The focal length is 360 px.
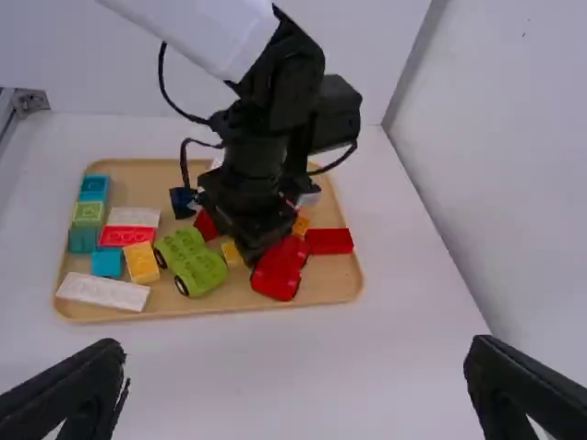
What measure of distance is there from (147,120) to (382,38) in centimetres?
44.3

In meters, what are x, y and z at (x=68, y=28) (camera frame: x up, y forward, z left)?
(0.285, 0.537, 0.334)

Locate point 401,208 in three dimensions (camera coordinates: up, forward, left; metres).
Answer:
(0.019, 0.620, -0.184)

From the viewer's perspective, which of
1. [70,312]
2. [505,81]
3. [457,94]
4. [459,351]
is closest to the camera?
[70,312]

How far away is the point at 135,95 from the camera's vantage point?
63.3 centimetres

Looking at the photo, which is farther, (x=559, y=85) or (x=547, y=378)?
(x=559, y=85)

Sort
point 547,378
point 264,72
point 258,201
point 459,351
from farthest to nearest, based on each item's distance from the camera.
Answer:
point 459,351 > point 258,201 > point 264,72 > point 547,378

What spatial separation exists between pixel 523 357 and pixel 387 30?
66.6 cm

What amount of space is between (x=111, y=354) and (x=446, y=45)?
0.687 meters

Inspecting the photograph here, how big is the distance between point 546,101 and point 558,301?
0.242 metres

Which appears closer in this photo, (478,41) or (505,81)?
(505,81)

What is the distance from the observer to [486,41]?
527 millimetres

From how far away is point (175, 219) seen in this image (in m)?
0.515

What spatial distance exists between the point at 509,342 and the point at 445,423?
0.546ft

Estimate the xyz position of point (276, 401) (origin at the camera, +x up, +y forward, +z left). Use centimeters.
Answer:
(-19.5, 38.4, 1.8)

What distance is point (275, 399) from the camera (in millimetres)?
386

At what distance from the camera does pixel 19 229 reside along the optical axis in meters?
0.463

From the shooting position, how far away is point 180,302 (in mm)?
435

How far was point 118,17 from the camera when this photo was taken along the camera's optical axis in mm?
538

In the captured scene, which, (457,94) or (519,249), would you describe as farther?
(457,94)

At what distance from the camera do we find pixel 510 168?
0.490 meters

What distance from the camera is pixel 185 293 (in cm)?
43.5

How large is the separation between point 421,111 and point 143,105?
51.1cm
